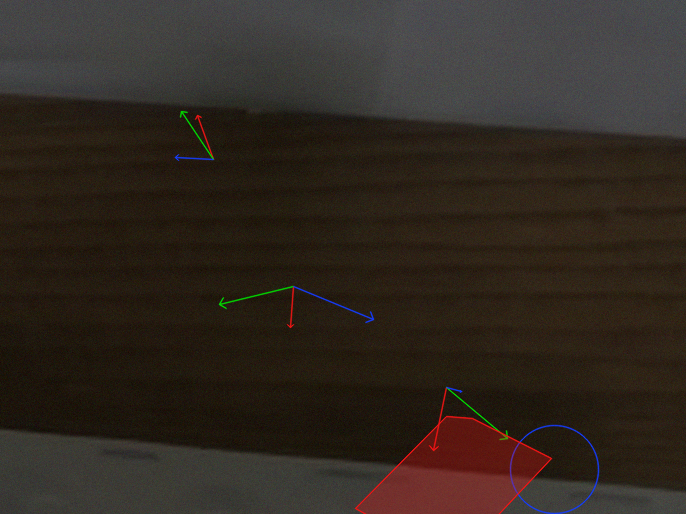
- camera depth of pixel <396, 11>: 26.2 centimeters
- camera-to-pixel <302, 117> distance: 29.1 centimeters
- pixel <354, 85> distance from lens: 28.3 centimeters
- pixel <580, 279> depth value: 27.3 centimeters
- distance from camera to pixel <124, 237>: 26.4 centimeters
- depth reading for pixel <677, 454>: 24.9 centimeters
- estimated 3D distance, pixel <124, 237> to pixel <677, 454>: 14.0 centimeters
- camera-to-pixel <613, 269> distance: 27.5 centimeters
